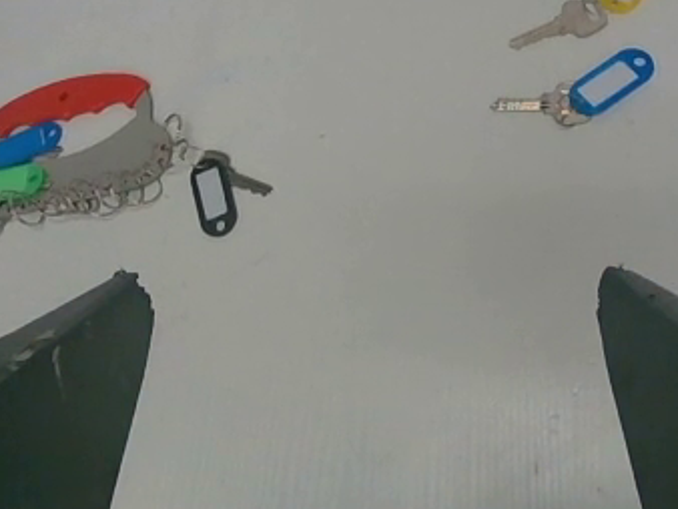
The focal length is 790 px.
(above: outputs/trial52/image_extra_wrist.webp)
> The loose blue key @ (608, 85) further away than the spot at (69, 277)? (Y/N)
N
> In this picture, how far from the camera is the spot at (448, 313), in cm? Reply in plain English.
The spot at (448, 313) appears at a camera distance of 38.4 cm.
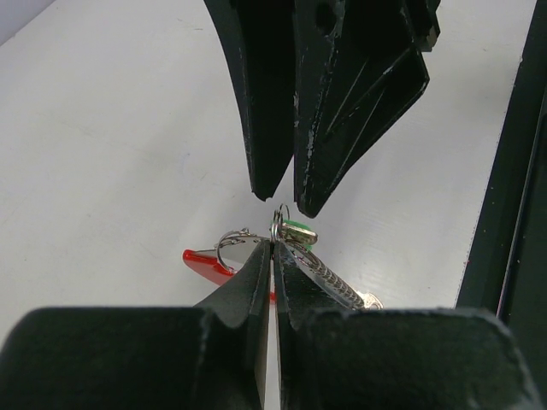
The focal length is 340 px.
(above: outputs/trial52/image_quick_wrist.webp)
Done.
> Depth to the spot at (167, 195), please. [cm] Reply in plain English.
The distance between the lens and the spot at (167, 195) is 35.3 cm.
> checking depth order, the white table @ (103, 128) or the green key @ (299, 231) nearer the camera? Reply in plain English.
Of the white table @ (103, 128) and the green key @ (299, 231), nearest the camera position is the green key.
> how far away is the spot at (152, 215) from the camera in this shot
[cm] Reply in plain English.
From the viewpoint of this photo, the spot at (152, 215) is 34.3 cm away.
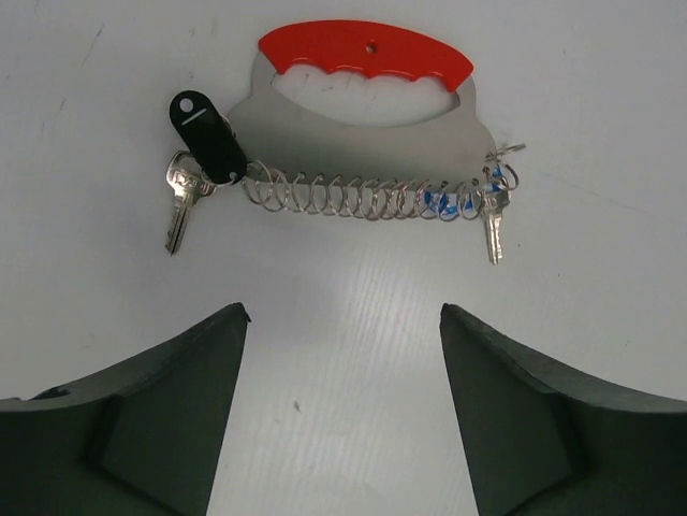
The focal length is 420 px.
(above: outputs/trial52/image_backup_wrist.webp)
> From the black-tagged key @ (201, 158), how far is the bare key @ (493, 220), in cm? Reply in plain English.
The distance separating the black-tagged key @ (201, 158) and the bare key @ (493, 220) is roughly 16.9 cm.
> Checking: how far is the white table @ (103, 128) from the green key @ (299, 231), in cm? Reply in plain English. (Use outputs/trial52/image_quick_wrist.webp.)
A straight line from the white table @ (103, 128) to the green key @ (299, 231) would be 34.2 cm long.
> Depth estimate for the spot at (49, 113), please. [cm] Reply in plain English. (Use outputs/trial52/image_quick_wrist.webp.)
The range from the camera to the spot at (49, 113) is 42.9 cm.
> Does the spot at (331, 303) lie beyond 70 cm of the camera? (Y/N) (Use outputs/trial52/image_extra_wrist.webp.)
N
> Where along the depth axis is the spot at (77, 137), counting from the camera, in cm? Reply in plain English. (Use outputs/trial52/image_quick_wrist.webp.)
The spot at (77, 137) has a depth from the camera of 40.5 cm.
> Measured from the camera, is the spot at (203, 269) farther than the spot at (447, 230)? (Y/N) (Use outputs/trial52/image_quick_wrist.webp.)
N
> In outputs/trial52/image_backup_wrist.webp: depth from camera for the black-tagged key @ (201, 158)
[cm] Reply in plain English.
The black-tagged key @ (201, 158) lies at roughly 20.9 cm from the camera.
